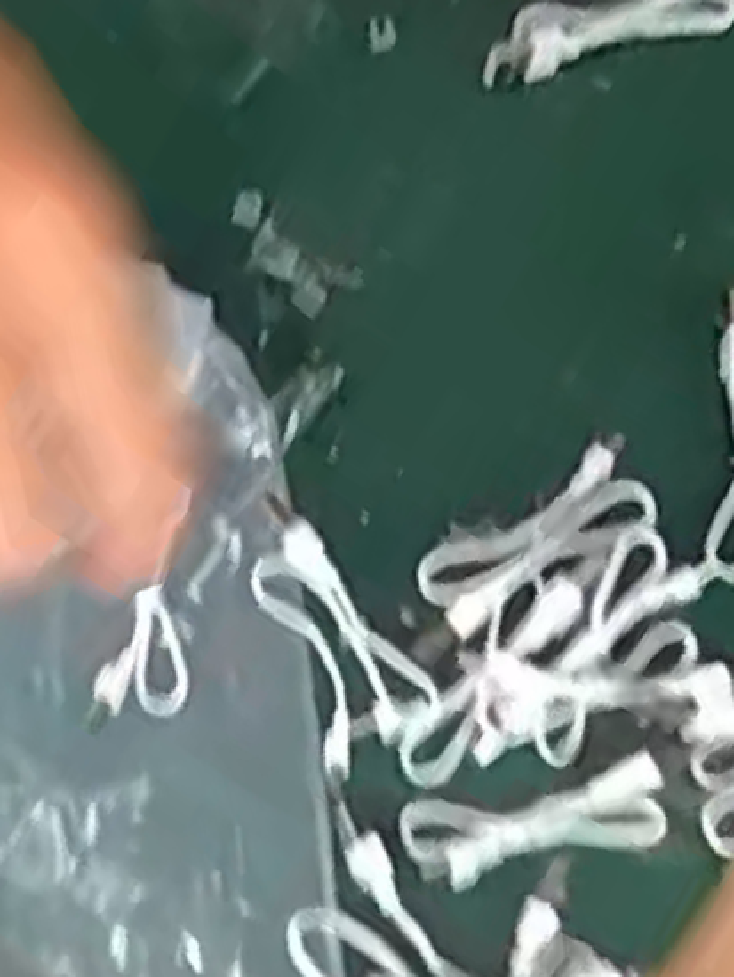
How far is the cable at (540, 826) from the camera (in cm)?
35.6
